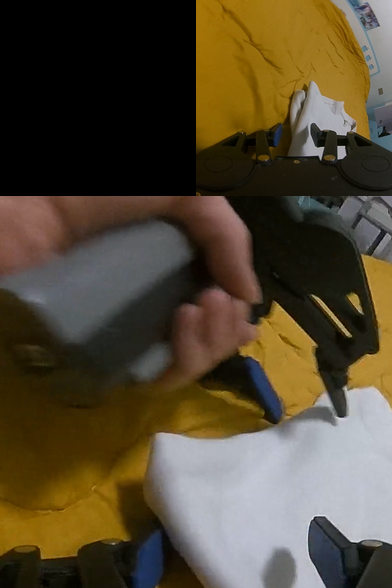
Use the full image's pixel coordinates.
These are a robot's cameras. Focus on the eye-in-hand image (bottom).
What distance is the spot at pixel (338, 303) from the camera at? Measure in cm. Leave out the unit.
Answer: 19.7
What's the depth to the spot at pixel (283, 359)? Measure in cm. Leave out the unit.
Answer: 33.1
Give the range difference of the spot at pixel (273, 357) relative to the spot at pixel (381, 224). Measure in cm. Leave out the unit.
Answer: -116.6
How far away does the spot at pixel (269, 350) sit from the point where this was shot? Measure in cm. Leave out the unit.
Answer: 32.8
